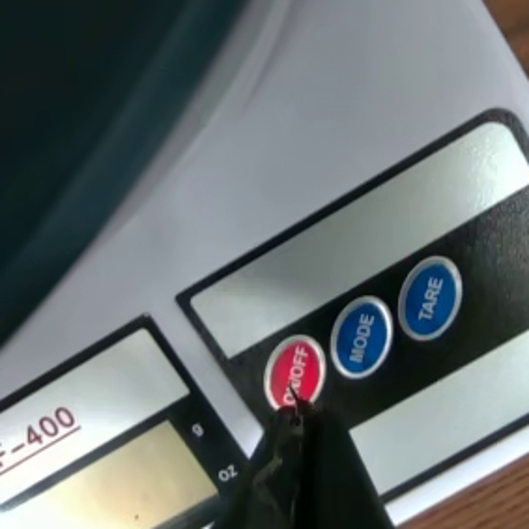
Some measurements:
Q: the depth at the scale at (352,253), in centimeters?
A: 11.0 cm
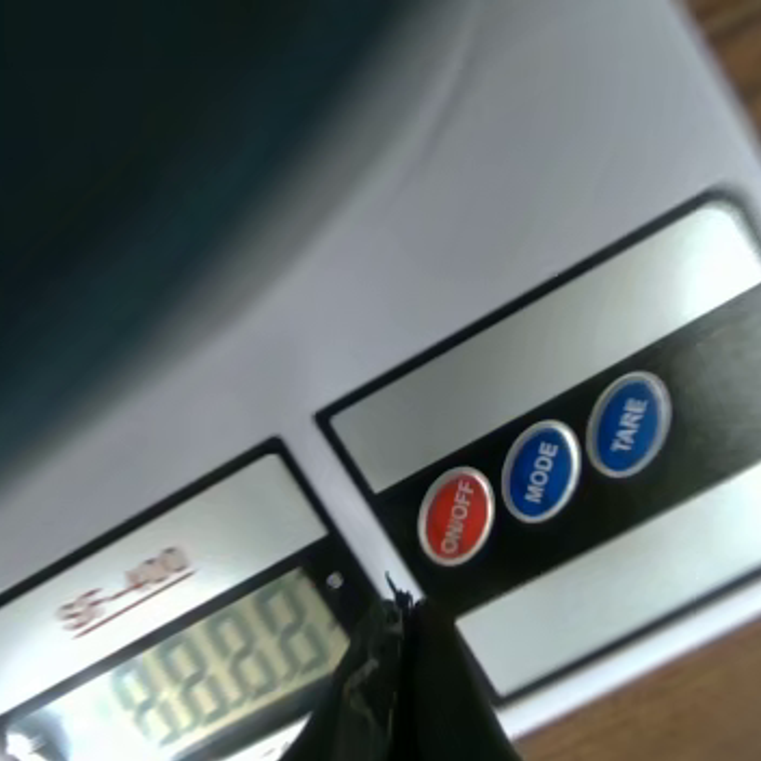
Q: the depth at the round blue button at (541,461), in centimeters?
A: 10.4 cm
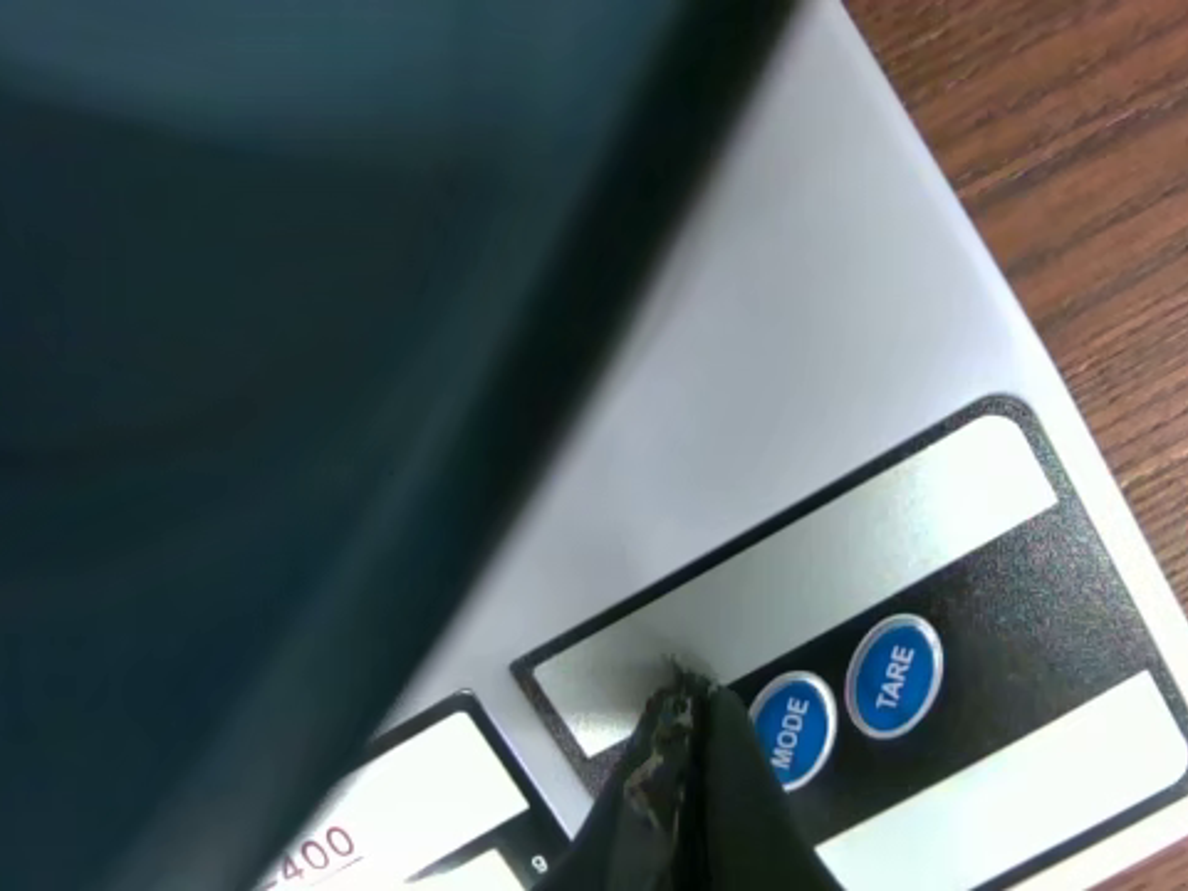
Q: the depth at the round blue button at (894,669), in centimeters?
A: 9.7 cm
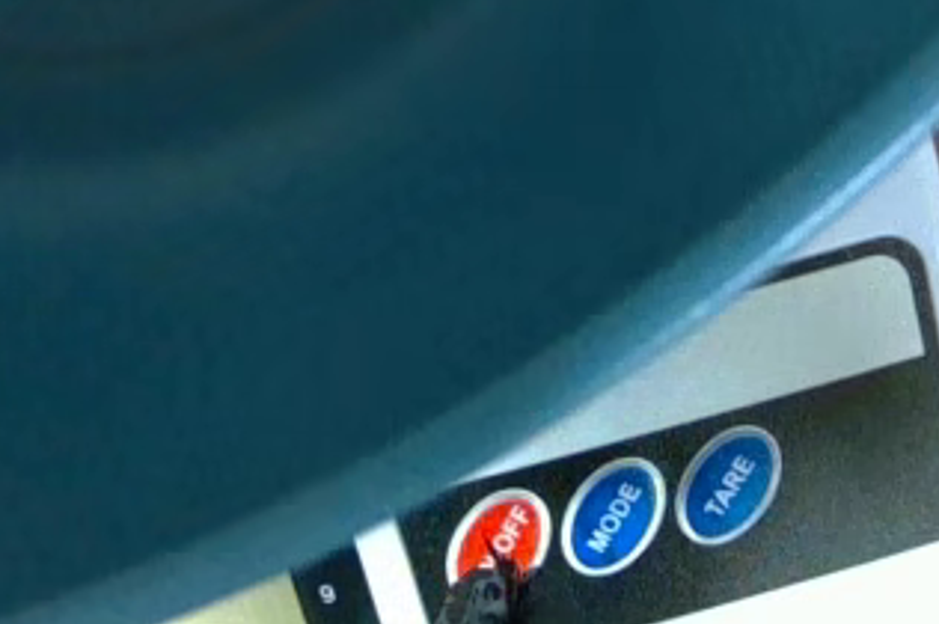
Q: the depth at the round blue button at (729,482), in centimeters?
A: 11.7 cm
